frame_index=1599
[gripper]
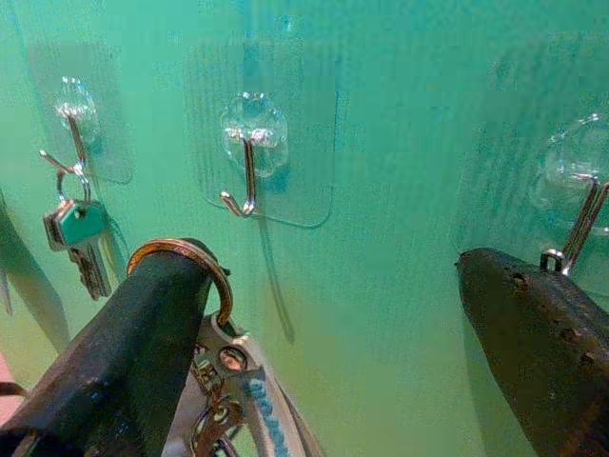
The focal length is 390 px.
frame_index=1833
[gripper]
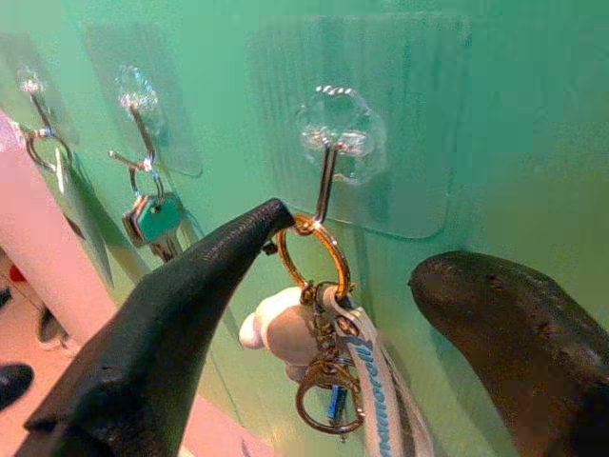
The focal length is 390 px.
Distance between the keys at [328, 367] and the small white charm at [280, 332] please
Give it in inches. 0.8 in
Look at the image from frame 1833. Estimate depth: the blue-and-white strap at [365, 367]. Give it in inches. 4.5 in
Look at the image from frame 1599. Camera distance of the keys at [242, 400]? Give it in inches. 3.9 in
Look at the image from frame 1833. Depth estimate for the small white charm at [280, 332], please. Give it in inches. 4.9 in
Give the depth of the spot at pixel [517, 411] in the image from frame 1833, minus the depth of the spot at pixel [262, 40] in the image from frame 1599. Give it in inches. -1.6 in
